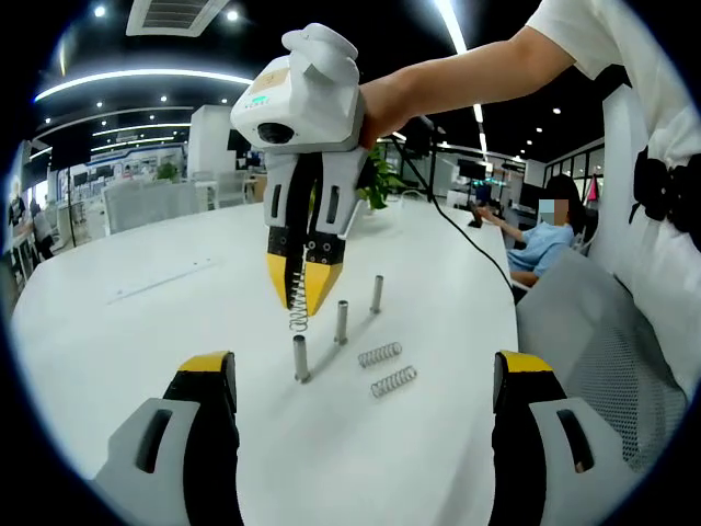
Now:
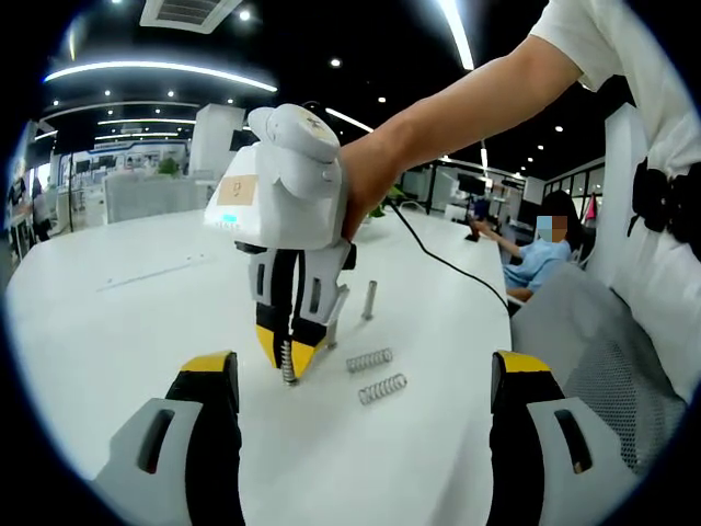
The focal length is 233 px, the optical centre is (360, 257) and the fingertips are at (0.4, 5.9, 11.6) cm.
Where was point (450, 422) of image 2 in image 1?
[459, 412]
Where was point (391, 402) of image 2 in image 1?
[402, 394]
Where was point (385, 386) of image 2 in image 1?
[396, 379]
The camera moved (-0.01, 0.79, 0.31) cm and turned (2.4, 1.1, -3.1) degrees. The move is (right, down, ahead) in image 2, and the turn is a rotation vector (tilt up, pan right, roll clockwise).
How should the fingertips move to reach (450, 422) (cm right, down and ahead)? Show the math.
In image 1: (459, 412)
Lens distortion: too large to triangulate
Depth by eye ≈ 17.2 cm
Right of the camera ≈ 8.9 cm
Down from the camera ≈ 16.2 cm
From the fingertips = (right, down, depth) - fingertips = (8.9, 16.2, 17.2) - (0.4, 5.9, 11.6) = (8.5, 10.3, 5.6) cm
Between the fingers? no
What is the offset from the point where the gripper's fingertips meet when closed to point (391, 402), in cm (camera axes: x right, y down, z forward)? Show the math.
In image 1: (402, 394)
Lens distortion: too large to triangulate
Depth by eye ≈ 19.7 cm
Right of the camera ≈ 3.1 cm
Down from the camera ≈ 14.4 cm
From the fingertips = (right, down, depth) - fingertips = (3.1, 14.4, 19.7) - (0.4, 5.9, 11.6) = (2.7, 8.5, 8.1) cm
Between the fingers? no
